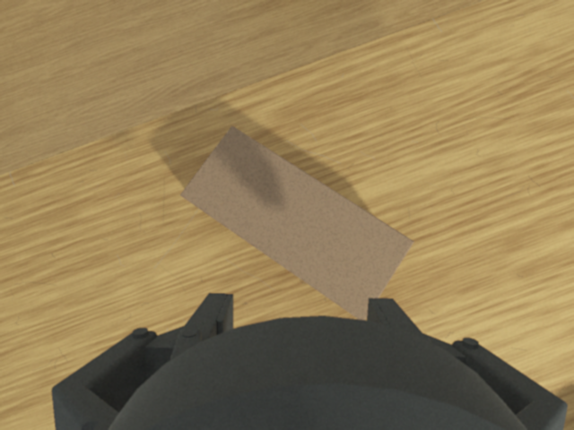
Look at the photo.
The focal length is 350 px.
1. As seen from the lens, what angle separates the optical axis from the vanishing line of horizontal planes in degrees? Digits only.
79
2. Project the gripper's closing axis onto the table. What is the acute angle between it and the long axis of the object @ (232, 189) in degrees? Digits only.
33
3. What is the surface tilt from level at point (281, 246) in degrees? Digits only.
0
